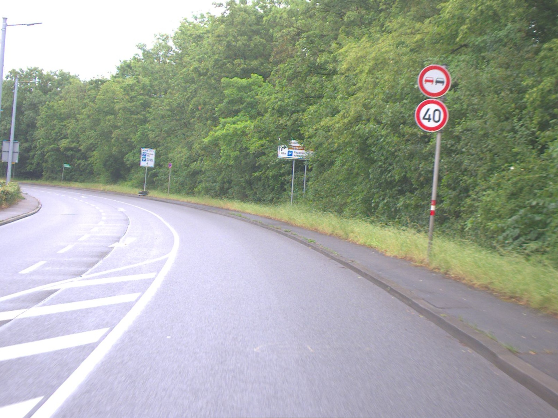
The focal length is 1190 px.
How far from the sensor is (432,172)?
99.4 ft

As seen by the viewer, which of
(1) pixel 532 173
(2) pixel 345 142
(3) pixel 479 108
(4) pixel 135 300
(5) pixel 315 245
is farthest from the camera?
(2) pixel 345 142

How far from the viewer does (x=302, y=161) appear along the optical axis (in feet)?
205

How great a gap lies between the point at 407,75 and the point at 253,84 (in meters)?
37.4

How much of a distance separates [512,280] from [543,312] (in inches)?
85.4

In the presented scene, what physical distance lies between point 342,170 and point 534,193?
923 inches

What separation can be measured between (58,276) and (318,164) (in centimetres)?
3593

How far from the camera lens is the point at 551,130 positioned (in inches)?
1014

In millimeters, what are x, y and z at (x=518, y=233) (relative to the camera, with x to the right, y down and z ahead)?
(4455, 458, 22235)

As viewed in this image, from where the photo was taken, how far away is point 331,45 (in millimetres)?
48664

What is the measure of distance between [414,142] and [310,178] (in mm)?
26542

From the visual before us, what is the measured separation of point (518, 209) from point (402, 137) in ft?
32.3

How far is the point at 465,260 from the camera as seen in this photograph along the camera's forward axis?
19.2m

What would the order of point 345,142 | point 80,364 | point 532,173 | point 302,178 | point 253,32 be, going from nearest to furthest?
point 80,364
point 532,173
point 345,142
point 302,178
point 253,32

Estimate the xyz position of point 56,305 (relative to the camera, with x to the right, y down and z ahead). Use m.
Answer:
(-2.78, 1.20, 14.95)

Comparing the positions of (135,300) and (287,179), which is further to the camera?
(287,179)

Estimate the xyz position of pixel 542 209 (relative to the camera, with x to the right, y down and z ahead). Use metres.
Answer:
(4.95, 0.01, 22.42)

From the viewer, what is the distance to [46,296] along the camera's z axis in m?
16.2

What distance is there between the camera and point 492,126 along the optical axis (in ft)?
78.4

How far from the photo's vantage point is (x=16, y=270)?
66.7ft

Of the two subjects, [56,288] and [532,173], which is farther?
[532,173]

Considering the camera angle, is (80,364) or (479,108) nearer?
(80,364)

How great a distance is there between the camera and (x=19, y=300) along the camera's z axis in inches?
607
